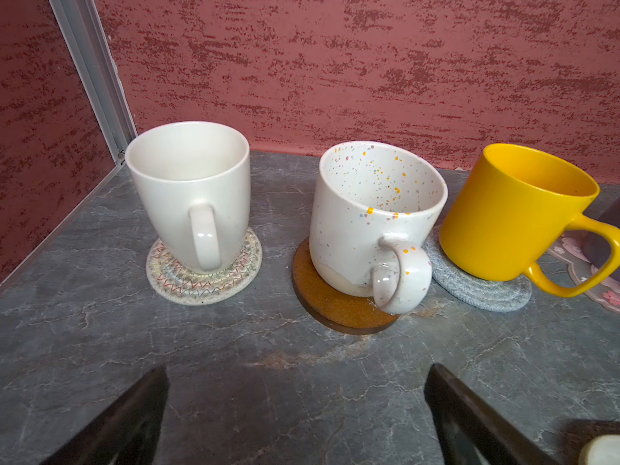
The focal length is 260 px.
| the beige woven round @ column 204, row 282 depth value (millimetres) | 226 |
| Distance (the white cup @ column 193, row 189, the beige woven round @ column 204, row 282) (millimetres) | 99 |
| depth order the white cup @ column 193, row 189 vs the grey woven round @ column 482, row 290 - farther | grey woven round |
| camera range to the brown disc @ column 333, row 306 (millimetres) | 219 |
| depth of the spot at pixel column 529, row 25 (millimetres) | 336 |
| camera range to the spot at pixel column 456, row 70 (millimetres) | 368 |
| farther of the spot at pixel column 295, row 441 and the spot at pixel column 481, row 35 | spot at pixel column 481, row 35 |
